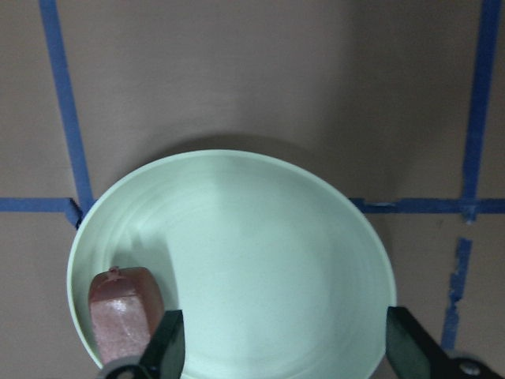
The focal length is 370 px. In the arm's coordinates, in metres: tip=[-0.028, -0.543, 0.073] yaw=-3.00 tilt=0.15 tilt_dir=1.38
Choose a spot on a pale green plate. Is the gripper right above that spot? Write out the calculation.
Pale green plate: pixel (274, 268)
Spot straight below the gripper: (280, 250)
Gap right in the picture ≈ -0.004 m
Gap up in the picture ≈ -0.013 m
Picture right, in the arm's axes = (cos(yaw), sin(yaw)) = (cos(-3.00), sin(-3.00)) = (-0.990, -0.141)
Picture up, in the arm's axes = (-sin(yaw), cos(yaw)) = (0.141, -0.990)
Move = gap right × picture right + gap up × picture up = -0.004 × (-0.990, -0.141) + (-0.013) × (0.141, -0.990) = (0.002, 0.013) m
Goal = tip + move = (-0.028, -0.543) + (0.002, 0.013) = (-0.026, -0.530) m
Length of the move = √(0.002² + 0.013²) = 0.013 m
Lined up (within 0.02 m)? 0.013 < 0.02, so yes
